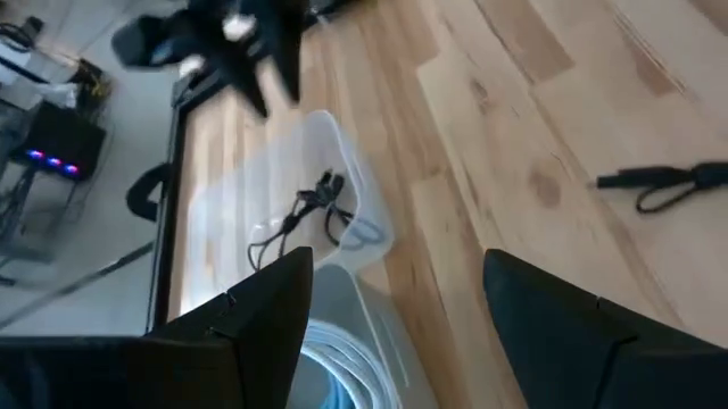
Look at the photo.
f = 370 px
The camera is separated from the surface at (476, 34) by 15.6 inches.
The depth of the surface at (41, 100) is 114.6 inches.
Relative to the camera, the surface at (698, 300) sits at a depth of 8.9 inches.
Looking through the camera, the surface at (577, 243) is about 10.7 inches away.
